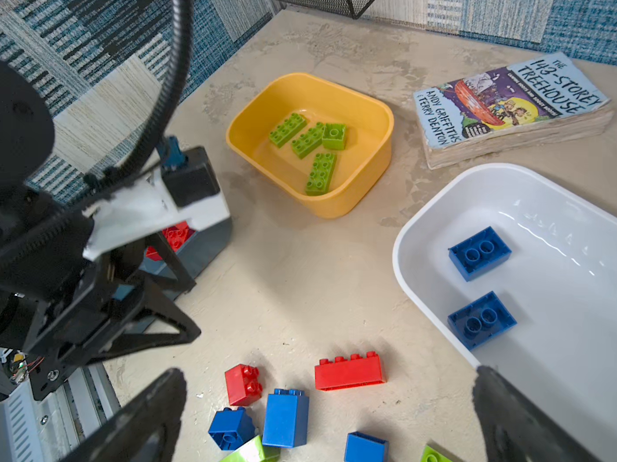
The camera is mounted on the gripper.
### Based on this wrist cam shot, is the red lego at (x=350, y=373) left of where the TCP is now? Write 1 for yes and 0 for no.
0

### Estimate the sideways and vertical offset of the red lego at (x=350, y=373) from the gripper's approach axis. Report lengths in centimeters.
right: 1.9 centimeters, down: 16.4 centimeters

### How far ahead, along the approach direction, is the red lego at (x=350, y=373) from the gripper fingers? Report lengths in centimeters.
13.4 centimeters

